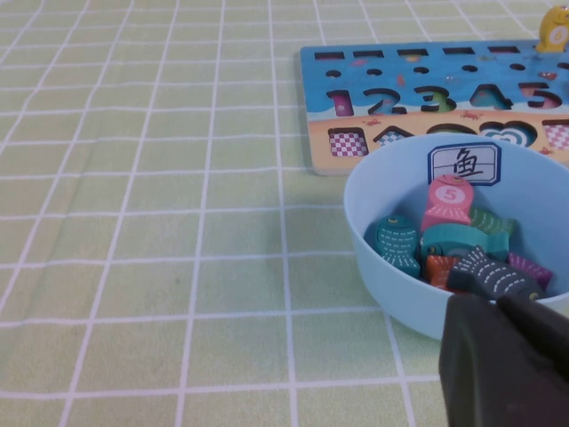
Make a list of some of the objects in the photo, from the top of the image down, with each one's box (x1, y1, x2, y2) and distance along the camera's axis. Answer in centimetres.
blue wooden puzzle board: [301, 40, 569, 174], 40.7 cm
toy fish: [538, 72, 557, 81], 42.8 cm
light blue bowl: [344, 133, 569, 340], 28.4 cm
toy fish: [421, 174, 474, 231], 28.4 cm
toy fish: [469, 207, 517, 237], 29.1 cm
toy fish: [375, 215, 421, 278], 28.1 cm
toy fish: [421, 223, 509, 262], 26.6 cm
toy fish: [447, 246, 544, 301], 24.6 cm
toy fish: [508, 253, 553, 291], 26.2 cm
toy fish: [425, 255, 460, 292], 26.5 cm

